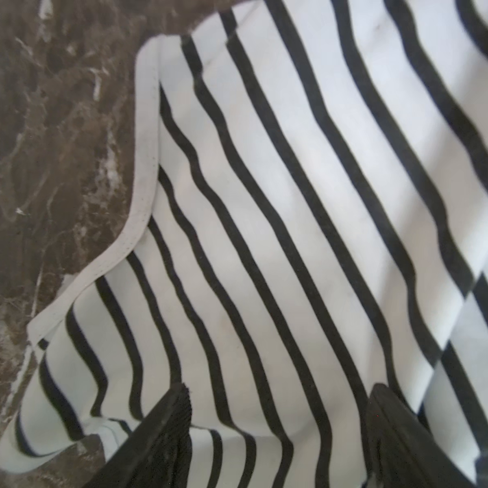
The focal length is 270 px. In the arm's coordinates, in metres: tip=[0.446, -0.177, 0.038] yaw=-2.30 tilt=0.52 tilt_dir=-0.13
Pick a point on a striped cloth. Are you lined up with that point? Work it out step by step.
Striped cloth: at (402, 205)
Going straight down, the gripper lands at: (295, 367)
Gap right in the picture ≈ 0.041 m
Gap up in the picture ≈ 0.062 m
Picture right, in the arm's axes = (cos(yaw), sin(yaw)) = (cos(-2.30), sin(-2.30)) = (-0.666, -0.746)
Picture up, in the arm's axes = (-sin(yaw), cos(yaw)) = (0.746, -0.666)
Move = gap right × picture right + gap up × picture up = 0.041 × (-0.666, -0.746) + 0.062 × (0.746, -0.666) = (0.019, -0.072) m
Target = tip + move = (0.446, -0.177) + (0.019, -0.072) = (0.465, -0.249) m
Distance to move = √(0.019² + (-0.072)²) = 0.074 m
Lined up (within 0.02 m)? 0.074 ≥ 0.02, so no
